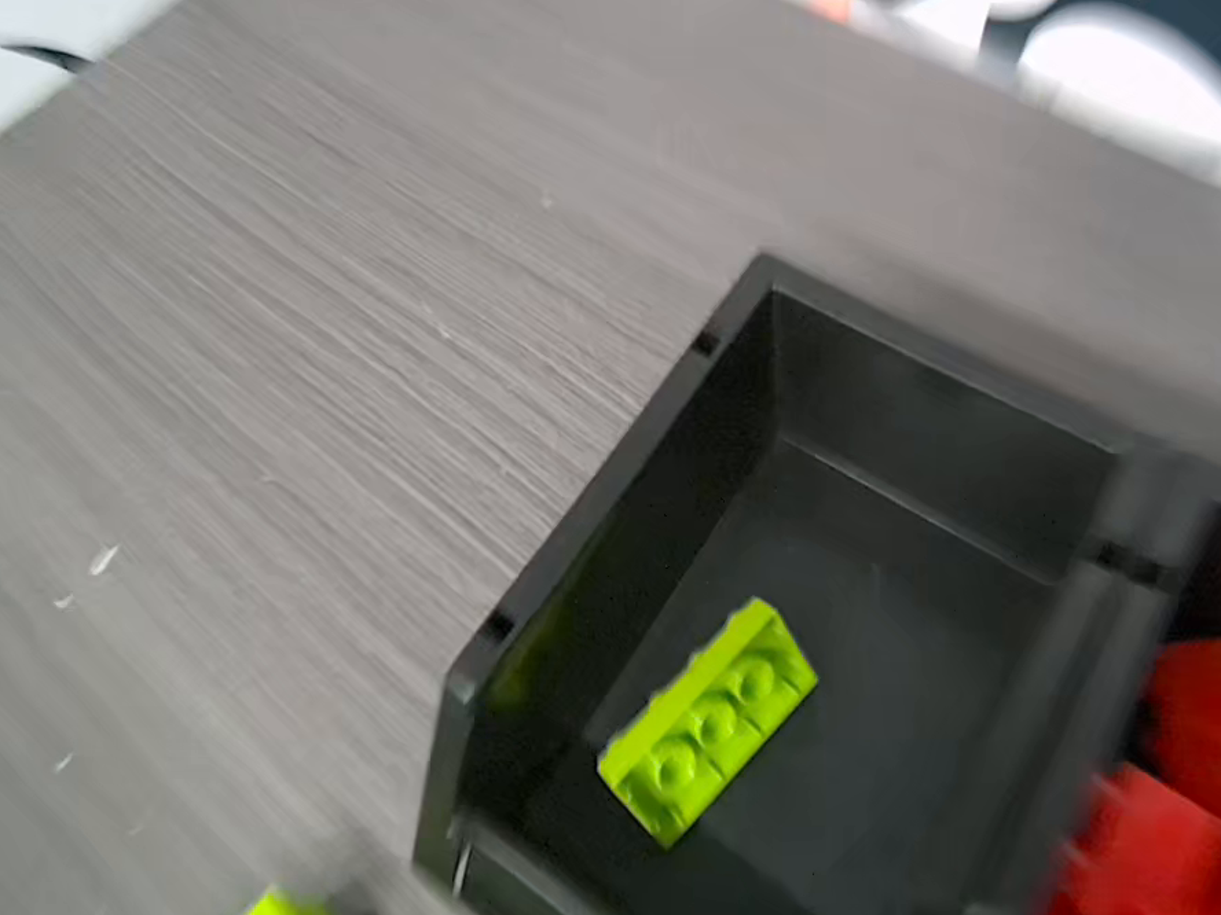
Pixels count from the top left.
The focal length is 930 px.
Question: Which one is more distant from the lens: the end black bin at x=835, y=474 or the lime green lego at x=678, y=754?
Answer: the end black bin

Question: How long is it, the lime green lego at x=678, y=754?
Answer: 0.067 m

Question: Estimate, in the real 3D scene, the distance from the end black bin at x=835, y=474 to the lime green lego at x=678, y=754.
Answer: 0.107 m

